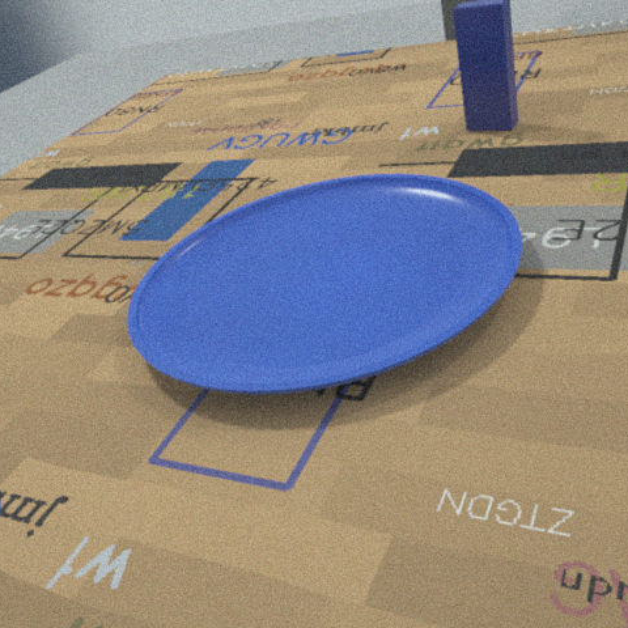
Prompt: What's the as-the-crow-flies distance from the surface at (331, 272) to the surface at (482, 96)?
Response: Around 14.3cm.

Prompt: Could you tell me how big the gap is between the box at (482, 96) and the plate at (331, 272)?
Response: Around 7.1cm.

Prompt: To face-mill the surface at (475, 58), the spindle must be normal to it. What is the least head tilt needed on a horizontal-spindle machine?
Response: Around 0°.

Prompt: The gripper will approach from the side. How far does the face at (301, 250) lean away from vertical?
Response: Around 90°.

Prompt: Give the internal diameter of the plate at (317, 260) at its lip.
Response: Around 14.3cm.

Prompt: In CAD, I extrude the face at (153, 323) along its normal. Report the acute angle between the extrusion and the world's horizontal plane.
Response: Around 67°.

